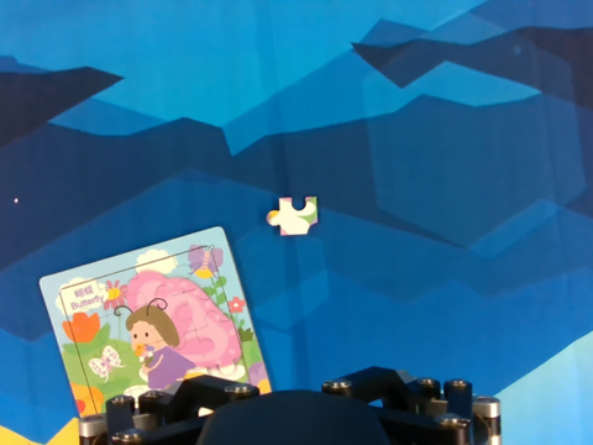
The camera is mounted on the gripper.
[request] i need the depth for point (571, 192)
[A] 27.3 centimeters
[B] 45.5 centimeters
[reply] B
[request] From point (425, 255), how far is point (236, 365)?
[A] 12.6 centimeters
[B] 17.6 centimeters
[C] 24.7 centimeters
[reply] B
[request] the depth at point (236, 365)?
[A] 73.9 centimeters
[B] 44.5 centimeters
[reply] B
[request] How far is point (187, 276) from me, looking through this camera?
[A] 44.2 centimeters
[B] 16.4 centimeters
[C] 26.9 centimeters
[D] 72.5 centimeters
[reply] A
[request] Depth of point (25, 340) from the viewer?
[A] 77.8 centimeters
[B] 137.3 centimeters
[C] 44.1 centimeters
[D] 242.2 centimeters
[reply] C
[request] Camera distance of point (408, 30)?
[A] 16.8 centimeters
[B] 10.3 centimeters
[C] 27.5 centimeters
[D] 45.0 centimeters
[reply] D
